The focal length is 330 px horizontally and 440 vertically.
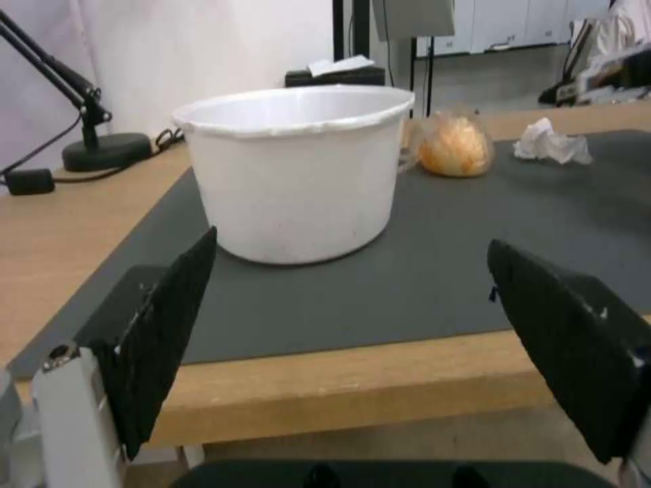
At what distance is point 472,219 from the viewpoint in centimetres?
32.7

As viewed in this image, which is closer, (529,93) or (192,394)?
(192,394)

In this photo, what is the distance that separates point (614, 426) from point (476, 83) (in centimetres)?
327.2

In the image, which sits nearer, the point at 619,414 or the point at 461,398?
the point at 619,414

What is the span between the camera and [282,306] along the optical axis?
23.2 centimetres

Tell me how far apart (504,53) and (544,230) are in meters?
3.110

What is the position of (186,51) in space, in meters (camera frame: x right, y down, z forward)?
(-0.313, -0.324, 0.728)

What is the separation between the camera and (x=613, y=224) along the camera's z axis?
0.976ft

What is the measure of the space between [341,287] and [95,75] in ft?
2.552

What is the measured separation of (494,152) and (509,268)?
0.369 meters

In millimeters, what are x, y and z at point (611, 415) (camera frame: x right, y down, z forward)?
(64, 29, 73)

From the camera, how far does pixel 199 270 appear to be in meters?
0.109

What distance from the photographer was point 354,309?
226 mm

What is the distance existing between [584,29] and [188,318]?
2510 mm

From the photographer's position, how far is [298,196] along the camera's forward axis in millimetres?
238

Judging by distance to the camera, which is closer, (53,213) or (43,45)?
(53,213)

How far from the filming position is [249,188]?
0.238 meters

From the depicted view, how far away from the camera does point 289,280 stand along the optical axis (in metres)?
0.257

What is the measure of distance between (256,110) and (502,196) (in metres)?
0.299

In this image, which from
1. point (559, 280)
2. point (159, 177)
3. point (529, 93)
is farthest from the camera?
point (529, 93)

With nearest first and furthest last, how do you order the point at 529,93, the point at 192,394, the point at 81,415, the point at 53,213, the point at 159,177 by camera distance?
the point at 81,415
the point at 192,394
the point at 53,213
the point at 159,177
the point at 529,93

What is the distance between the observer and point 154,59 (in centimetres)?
73.0

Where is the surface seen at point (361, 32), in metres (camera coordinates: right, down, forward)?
(0.092, -0.422, 0.866)
